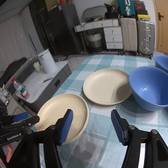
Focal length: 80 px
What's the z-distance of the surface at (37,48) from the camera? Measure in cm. I'd estimate 250.9 centimetres.
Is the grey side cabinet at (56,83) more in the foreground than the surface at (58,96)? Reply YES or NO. NO.
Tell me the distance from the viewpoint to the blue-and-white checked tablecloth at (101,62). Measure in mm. Its depth is about 484 millimetres.
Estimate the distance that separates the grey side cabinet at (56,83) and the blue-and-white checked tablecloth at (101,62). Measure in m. Estimated: 0.457 metres.
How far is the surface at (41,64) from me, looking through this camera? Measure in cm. Roughly 74.6 centimetres.
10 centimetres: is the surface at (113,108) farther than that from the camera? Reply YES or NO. YES.
